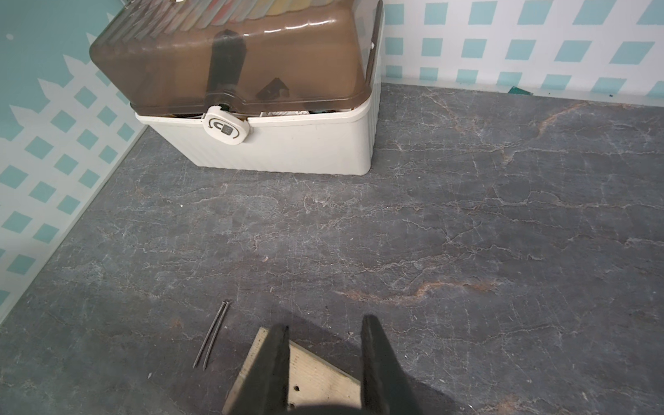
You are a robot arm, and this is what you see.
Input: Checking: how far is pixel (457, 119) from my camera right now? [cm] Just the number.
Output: 42.0
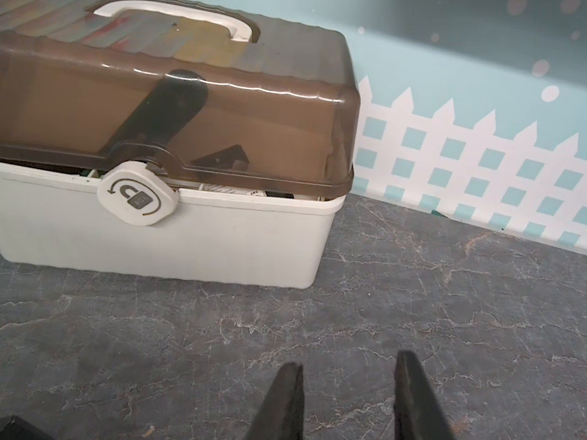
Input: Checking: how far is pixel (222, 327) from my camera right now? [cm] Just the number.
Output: 37.2
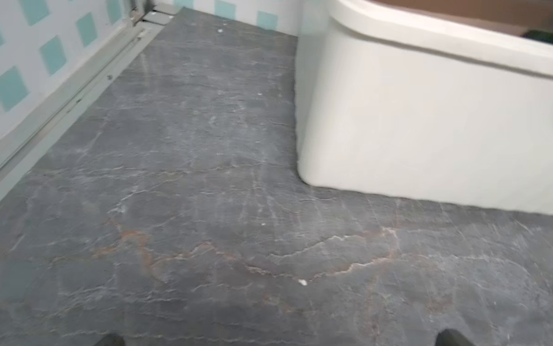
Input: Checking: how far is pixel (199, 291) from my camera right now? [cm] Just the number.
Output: 18.3
